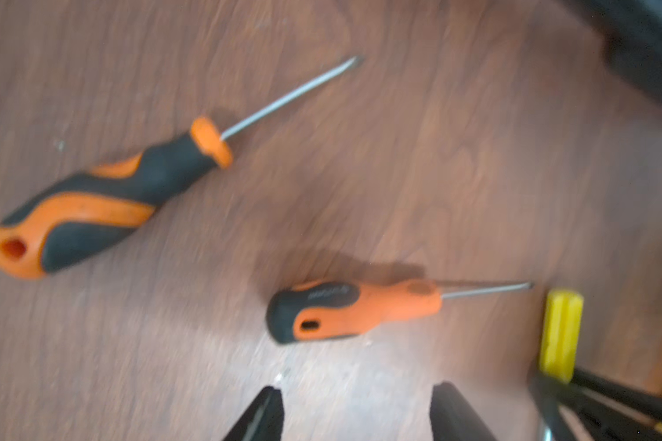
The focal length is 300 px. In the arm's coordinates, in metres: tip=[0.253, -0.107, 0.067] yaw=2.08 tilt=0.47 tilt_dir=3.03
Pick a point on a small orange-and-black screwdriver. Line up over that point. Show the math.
Small orange-and-black screwdriver: at (355, 308)
Going straight down, the gripper lands at: (337, 344)
Error right in the picture ≈ 0.008 m
Error up in the picture ≈ 0.015 m
Picture right, in the arm's axes = (cos(yaw), sin(yaw)) = (cos(2.08), sin(2.08)) = (-0.487, 0.873)
Picture up, in the arm's axes = (-sin(yaw), cos(yaw)) = (-0.873, -0.487)
Move = error right × picture right + error up × picture up = 0.008 × (-0.487, 0.873) + 0.015 × (-0.873, -0.487) = (-0.017, 0.000) m
New position = tip + move = (0.253, -0.107) + (-0.017, 0.000) = (0.236, -0.107) m
Length of the move = √((-0.017)² + 0.000²) = 0.017 m
Already lined up (within 0.02 m)? 0.017 < 0.02, so yes
